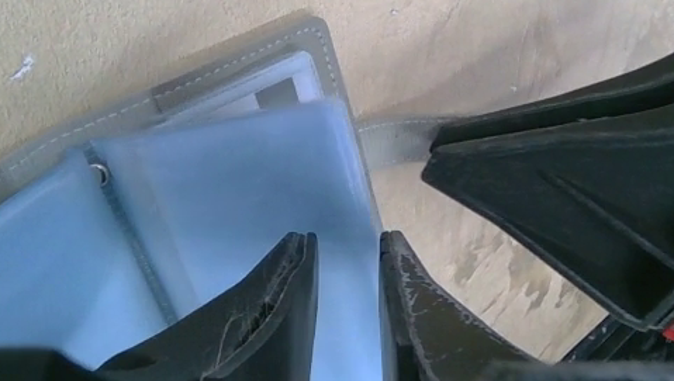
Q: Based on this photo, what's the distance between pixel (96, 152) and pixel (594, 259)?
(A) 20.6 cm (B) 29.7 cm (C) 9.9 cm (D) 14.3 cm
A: (D) 14.3 cm
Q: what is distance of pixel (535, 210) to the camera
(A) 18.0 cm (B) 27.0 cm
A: (A) 18.0 cm
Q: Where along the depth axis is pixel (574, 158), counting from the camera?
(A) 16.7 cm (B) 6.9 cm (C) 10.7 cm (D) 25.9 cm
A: (A) 16.7 cm
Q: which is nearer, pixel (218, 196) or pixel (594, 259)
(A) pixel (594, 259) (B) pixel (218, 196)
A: (B) pixel (218, 196)
